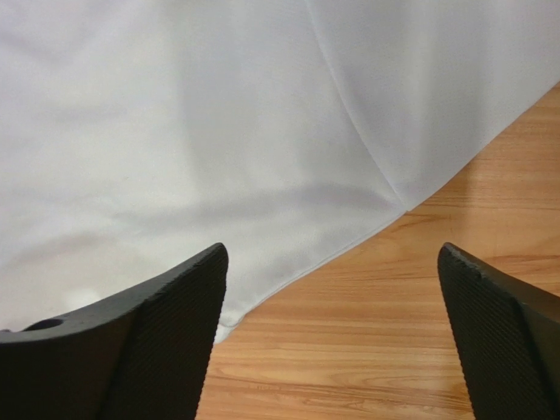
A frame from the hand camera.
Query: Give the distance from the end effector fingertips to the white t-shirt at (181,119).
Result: Looks like 4.3 inches.
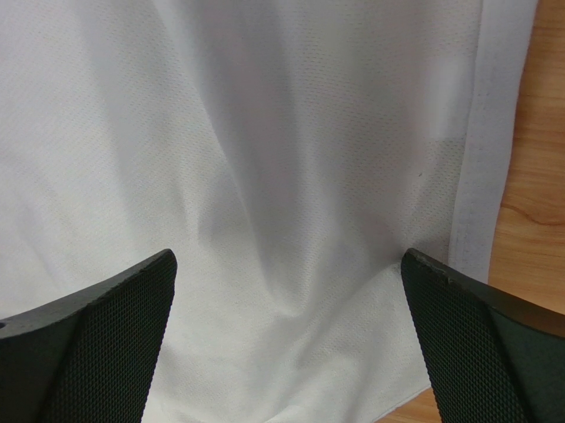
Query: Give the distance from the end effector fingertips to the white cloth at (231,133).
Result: Looks like 2.0 inches.
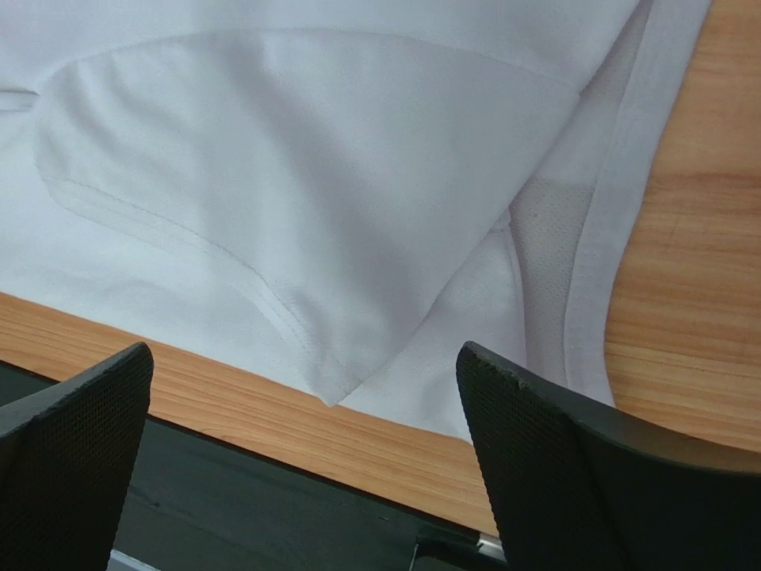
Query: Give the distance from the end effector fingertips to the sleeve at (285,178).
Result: Looks like 3.0 inches.
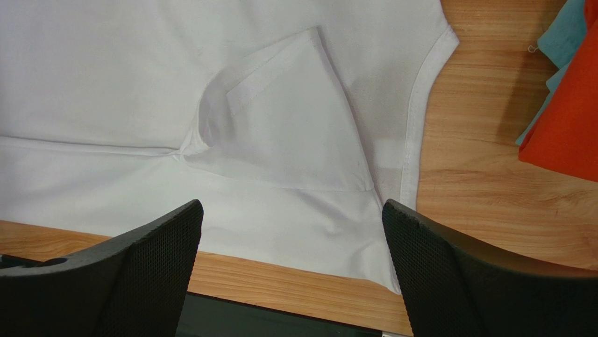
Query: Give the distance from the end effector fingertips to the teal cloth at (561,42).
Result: Looks like 8.5 inches.
